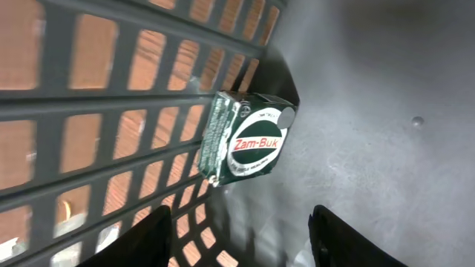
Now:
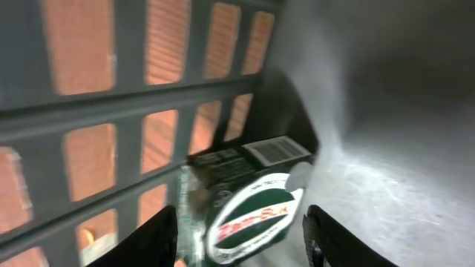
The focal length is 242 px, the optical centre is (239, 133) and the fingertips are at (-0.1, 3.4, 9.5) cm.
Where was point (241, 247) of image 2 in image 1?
[243, 167]
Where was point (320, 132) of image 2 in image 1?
[300, 94]
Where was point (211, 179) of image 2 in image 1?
[241, 97]
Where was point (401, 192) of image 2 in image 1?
[348, 131]
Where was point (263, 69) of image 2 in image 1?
[268, 45]
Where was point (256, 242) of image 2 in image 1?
[252, 167]
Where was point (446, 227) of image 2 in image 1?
[373, 150]
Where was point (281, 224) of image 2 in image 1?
[270, 157]
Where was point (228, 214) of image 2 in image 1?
[244, 130]
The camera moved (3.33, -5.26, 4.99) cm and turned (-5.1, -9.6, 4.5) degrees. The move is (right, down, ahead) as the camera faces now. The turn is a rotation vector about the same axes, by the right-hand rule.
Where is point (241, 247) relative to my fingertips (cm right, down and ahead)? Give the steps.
Match in image 1: (243, 167)
Lens distortion: small
Without the rotation = (243, 167) rotated by (5.1, 9.6, -4.5) degrees = (286, 144)
Disparity in y = 144 - 247 = -103 px
Pixels from centre = 144 - 133 = 11 px
Depth = (focal length * move down - pixels from centre * move ahead) / disparity = (242 * (-5.26) - 11 * 4.99) / (-103) = (-1272.92 - 54.89) / (-103) = -1327.81 / (-103) = 12.9 cm
Right of the camera = (x - centre x) * depth / focal length = (241 - 239) * 12.9 / 242 = 0.1 cm
Down from the camera = (y - centre y) * depth / focal length = (247 - 133) * 12.9 / 242 = 6.1 cm
Offset = (right, down, depth) - fingertips = (0.1, 6.1, 12.9) - (-0.1, 3.4, 9.5) = (0.2, 2.7, 3.4) cm
Would the fingertips close on that exact spot? no
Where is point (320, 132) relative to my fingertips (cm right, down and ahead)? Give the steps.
Match in image 1: (300, 94)
Lens distortion: small
Without the rotation = (300, 94) rotated by (5.1, 9.6, -4.5) degrees = (343, 62)
Disparity in y = 62 - 132 = -70 px
Pixels from centre = 62 - 133 = -71 px
Depth = (focal length * move down - pixels from centre * move ahead) / disparity = (242 * (-5.26) - (-71) * 4.99) / (-70) = (-1272.92 - (-354.29)) / (-70) = -918.63 / (-70) = 13.1 cm
Right of the camera = (x - centre x) * depth / focal length = (320 - 239) * 13.1 / 242 = 4.4 cm
Down from the camera = (y - centre y) * depth / focal length = (132 - 133) * 13.1 / 242 = -0.1 cm
Offset = (right, down, depth) - fingertips = (4.4, -0.1, 13.1) - (-0.1, 3.4, 9.5) = (4.5, -3.5, 3.6) cm
Would the fingertips close on that exact spot? no
